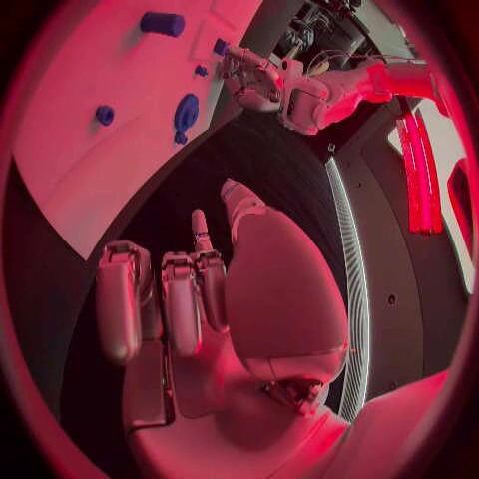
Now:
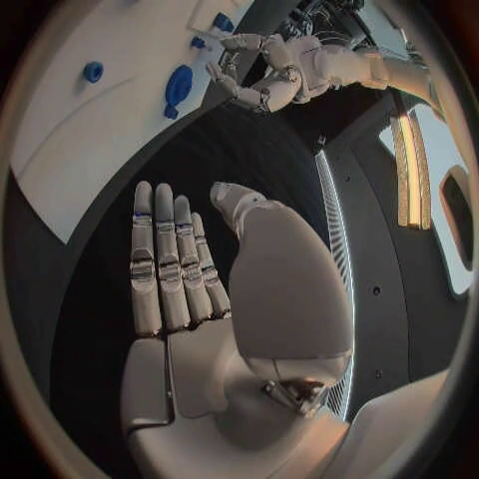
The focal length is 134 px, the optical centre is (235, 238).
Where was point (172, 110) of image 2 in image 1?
[181, 136]
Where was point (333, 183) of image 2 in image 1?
[345, 190]
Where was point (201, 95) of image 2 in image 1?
[208, 117]
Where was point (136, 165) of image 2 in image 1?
[150, 187]
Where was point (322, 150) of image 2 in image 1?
[332, 157]
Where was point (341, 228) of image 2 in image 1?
[355, 236]
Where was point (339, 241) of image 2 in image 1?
[353, 251]
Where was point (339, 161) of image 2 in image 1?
[350, 167]
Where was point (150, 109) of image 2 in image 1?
[161, 137]
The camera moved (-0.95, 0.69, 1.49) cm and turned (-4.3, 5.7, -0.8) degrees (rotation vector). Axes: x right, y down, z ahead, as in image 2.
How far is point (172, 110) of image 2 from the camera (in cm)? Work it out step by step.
Same point in image 1: (181, 136)
Lens distortion: too large to triangulate
Depth by eye: about 17.9 cm
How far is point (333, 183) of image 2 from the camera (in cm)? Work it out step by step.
Same point in image 1: (345, 190)
Lens distortion: too large to triangulate
Depth by eye: about 207.5 cm
